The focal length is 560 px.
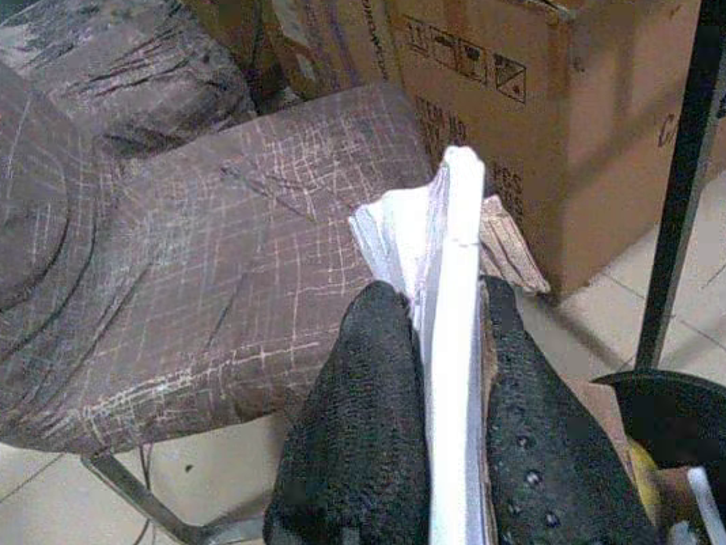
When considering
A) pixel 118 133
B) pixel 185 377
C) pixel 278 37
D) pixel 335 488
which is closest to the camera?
pixel 335 488

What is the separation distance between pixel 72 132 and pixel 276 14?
0.684 metres

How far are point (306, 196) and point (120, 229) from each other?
23.6 centimetres

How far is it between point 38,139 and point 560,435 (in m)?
0.694

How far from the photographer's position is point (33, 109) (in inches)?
24.64

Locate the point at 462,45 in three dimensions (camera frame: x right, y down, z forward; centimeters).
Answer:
(12.0, -27.3, 65.5)

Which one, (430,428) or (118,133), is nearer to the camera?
(430,428)

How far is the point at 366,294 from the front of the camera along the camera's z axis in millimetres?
92

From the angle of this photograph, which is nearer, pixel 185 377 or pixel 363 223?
pixel 363 223

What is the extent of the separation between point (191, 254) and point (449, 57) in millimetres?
403

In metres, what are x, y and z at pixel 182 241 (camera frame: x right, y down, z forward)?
(-0.196, -0.034, 0.603)

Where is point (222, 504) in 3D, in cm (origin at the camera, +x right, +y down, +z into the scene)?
(-20.8, 34.4, 82.3)

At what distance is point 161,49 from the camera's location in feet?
2.915

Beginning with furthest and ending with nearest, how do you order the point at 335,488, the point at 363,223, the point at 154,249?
the point at 154,249 > the point at 363,223 > the point at 335,488

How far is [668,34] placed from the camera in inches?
23.41

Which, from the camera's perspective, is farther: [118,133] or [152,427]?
[118,133]

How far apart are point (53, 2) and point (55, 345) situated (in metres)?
1.013

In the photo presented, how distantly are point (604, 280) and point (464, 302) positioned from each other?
0.895m

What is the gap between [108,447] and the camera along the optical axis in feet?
1.679

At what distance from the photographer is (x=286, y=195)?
593mm

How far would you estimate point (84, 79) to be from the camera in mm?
903

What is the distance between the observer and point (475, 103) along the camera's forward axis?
71.4cm

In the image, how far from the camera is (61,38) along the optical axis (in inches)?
41.40
